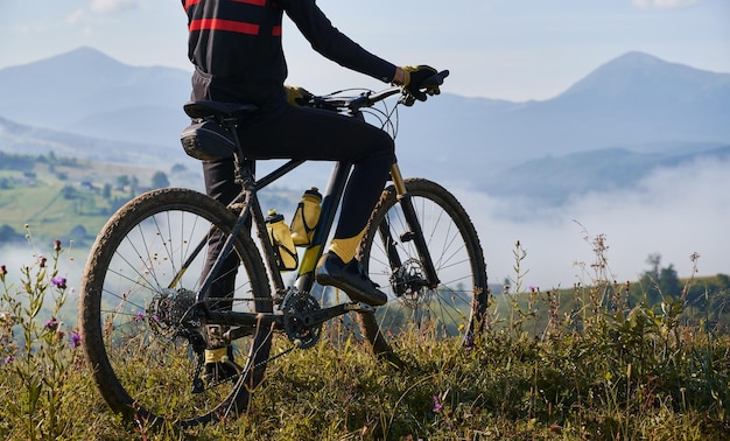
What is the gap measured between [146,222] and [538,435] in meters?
2.04

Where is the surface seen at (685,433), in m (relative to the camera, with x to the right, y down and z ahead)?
(1.41, 0.93, 3.83)

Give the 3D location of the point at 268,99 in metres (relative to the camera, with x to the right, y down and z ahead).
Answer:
(-0.46, -0.58, 4.20)

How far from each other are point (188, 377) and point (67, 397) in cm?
83

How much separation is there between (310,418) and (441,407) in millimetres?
592

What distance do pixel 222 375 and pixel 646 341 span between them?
7.54 feet

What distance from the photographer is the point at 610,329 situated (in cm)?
484

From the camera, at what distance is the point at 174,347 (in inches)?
159

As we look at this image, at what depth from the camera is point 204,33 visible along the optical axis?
4.10 m

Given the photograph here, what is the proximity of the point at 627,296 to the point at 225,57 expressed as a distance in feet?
10.1

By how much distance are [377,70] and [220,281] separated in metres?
1.38

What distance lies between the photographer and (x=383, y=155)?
471 cm

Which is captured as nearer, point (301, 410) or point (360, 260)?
point (301, 410)

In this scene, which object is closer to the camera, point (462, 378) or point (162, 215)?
point (162, 215)

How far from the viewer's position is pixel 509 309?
18.8 feet

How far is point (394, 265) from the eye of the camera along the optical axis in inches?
211

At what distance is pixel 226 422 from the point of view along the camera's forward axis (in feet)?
13.2

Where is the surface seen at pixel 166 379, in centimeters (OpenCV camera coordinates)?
(-101, 81, 443)

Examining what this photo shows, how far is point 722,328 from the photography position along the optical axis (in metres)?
5.70

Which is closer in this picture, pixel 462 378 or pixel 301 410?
pixel 301 410

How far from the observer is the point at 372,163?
468 cm
